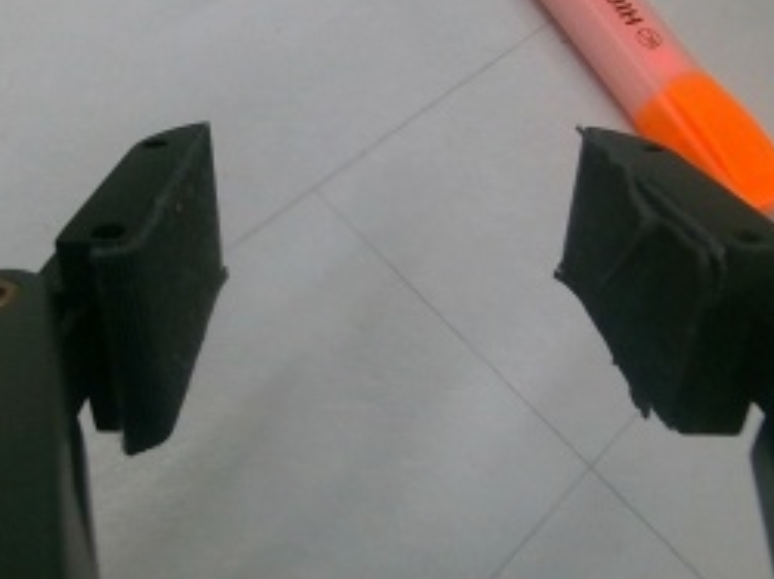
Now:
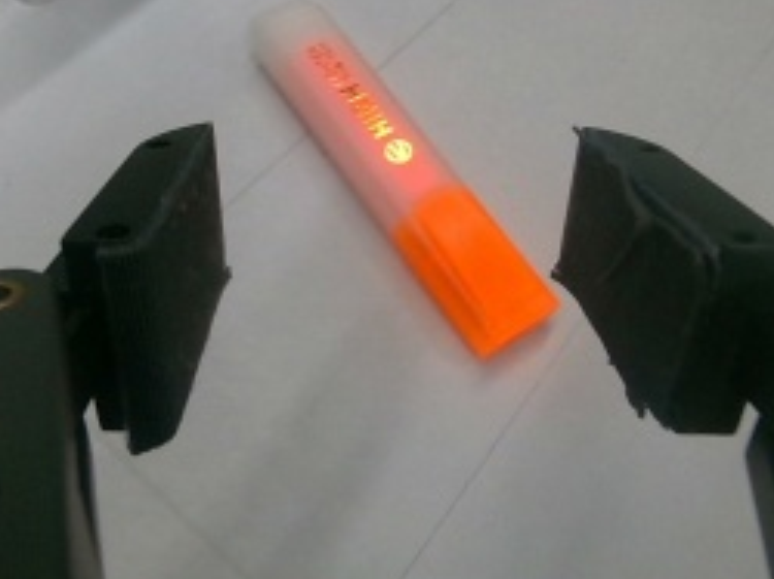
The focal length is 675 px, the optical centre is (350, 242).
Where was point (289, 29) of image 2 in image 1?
out of view
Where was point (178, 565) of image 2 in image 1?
[443, 358]
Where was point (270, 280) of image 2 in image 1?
[518, 139]
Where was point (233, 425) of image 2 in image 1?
[489, 252]
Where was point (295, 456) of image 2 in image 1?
[546, 286]
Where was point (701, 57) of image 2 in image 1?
out of view
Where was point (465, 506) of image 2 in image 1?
hidden
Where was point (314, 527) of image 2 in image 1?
[565, 347]
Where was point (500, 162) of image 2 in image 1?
[728, 69]
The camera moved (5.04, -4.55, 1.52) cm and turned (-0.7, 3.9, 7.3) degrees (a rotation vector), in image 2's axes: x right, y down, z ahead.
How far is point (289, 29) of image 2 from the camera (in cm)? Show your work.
In image 1: out of view, so can't triangulate
Depth: about 19.6 cm
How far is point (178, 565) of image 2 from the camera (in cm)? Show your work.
In image 1: (443, 358)
Lens distortion: small
Corrected for the turn = (443, 358) rotated by (0.7, -3.9, -7.3) degrees = (410, 339)
Parallax in x = 410 - 178 = 232 px
Pixels from centre = 410 - 350 = 60 px
Depth = (focal length * move right - pixels from centre * move ahead) / parallax = (675 * 5.04 - 60 * 1.52) / 232 = (3402 - 91.2) / 232 = 3310.8 / 232 = 14.3 cm
